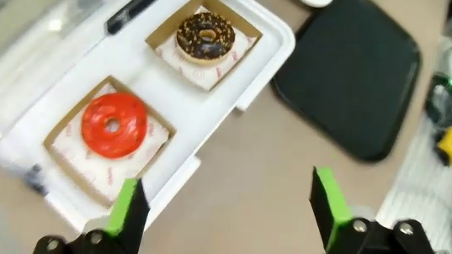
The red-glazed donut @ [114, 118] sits sixteen inches from the camera.
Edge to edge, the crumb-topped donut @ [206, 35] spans four inches.
